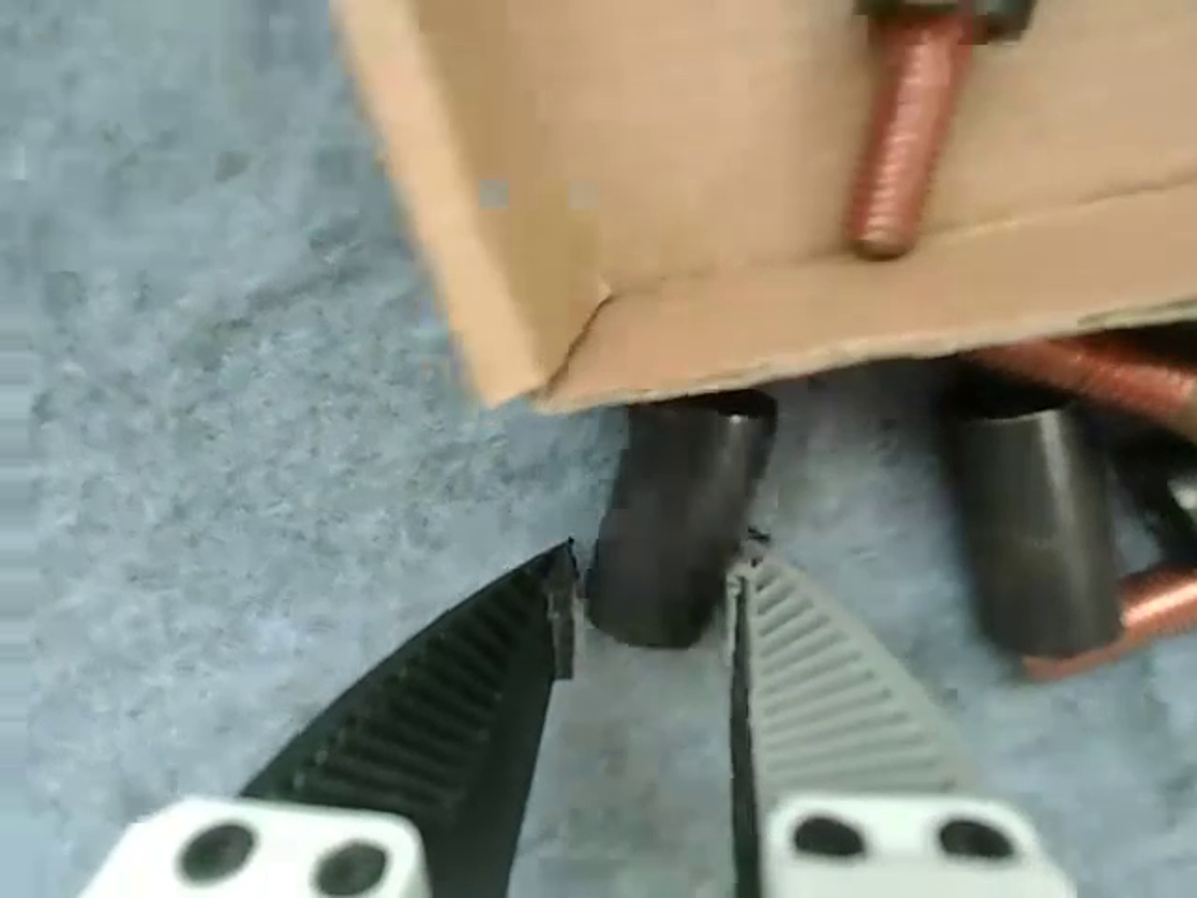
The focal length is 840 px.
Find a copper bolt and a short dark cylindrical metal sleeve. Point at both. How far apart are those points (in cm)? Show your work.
Copper bolt: pixel (1156, 597), depth ≈ 11.4 cm
Short dark cylindrical metal sleeve: pixel (1033, 487), depth ≈ 10.6 cm
Difference across the image ≈ 2.6 cm
Depth difference = 11.4 − 10.6 = 0.8 cm
Straight-line distance = √(difference across the image² + depth difference²) = √(2.6² + 0.8²) = 2.7 cm
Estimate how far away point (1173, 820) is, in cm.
12.9
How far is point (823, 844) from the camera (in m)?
0.07
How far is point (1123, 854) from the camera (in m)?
0.13
